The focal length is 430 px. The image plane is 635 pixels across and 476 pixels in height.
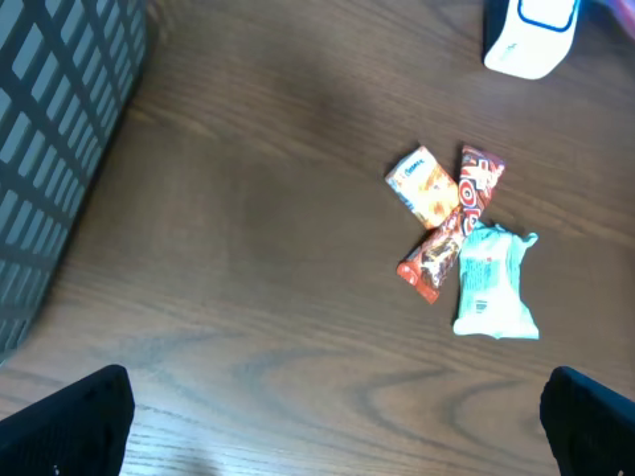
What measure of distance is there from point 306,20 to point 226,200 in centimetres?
22.9

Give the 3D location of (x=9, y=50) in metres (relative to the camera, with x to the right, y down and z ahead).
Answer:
(-0.135, -0.082, 0.194)

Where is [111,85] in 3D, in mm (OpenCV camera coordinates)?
(-157, -117, 334)

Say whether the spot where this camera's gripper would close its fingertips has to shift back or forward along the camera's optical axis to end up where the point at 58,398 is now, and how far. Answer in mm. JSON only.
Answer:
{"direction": "back", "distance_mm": 19}

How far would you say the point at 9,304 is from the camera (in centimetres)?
28.6

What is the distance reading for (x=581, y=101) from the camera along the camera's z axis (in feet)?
1.785

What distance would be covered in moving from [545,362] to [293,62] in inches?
17.08

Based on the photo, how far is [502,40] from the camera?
1.566ft

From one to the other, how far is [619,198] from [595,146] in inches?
2.92

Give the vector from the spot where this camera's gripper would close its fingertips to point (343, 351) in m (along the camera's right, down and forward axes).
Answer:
(0.023, 0.078, 0.328)

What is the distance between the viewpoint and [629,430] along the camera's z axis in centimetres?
6.6

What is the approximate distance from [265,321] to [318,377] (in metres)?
0.074

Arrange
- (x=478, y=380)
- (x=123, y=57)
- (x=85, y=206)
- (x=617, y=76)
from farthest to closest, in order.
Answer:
(x=617, y=76)
(x=478, y=380)
(x=85, y=206)
(x=123, y=57)

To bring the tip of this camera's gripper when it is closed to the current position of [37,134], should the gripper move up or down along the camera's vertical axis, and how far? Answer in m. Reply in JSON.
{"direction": "up", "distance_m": 0.091}

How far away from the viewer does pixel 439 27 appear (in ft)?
1.704

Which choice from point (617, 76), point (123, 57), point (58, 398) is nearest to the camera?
point (58, 398)

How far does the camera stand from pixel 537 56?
0.487 m

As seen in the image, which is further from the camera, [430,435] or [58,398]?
[430,435]

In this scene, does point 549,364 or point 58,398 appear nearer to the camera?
point 58,398

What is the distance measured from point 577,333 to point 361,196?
29.7cm

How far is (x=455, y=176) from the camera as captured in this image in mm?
484

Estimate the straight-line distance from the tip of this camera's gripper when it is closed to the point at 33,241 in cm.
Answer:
27.1

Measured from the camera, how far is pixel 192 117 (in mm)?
436

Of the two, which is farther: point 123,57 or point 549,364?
point 549,364

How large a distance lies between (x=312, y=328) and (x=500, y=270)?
0.710ft

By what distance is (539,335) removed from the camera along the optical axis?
0.466 meters

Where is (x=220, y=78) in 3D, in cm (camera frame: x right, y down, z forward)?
(-10.0, -16.5, 45.0)
